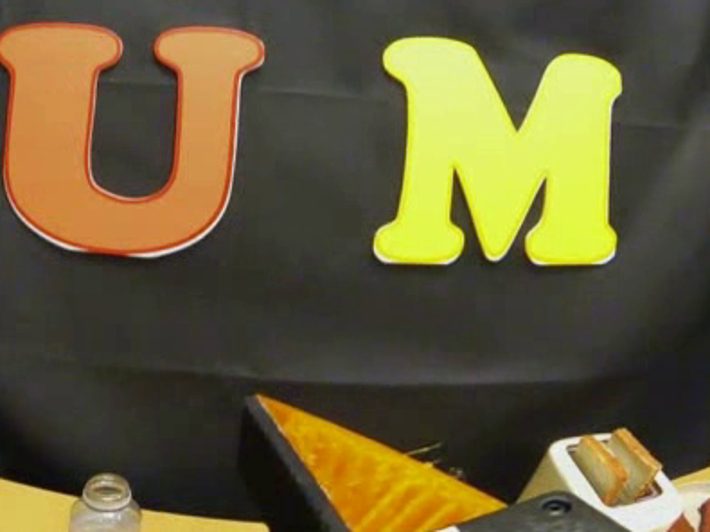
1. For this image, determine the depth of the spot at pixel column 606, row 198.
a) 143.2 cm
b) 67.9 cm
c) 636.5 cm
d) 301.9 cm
b) 67.9 cm
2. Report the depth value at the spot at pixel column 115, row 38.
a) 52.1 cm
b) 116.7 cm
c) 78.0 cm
a) 52.1 cm
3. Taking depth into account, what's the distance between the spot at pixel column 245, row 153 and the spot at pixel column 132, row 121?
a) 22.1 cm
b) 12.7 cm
b) 12.7 cm
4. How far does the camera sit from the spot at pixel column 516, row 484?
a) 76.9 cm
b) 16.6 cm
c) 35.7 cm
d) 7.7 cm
a) 76.9 cm
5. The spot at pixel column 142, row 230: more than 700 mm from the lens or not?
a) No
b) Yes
a) No
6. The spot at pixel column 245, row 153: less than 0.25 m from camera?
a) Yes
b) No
b) No
